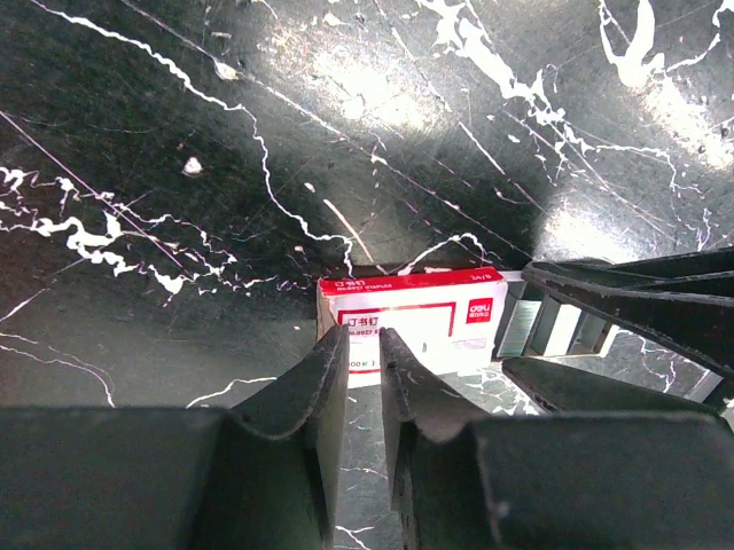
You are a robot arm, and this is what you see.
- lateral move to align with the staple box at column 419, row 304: right 0.02 metres
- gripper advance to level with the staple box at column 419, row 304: 0.01 metres
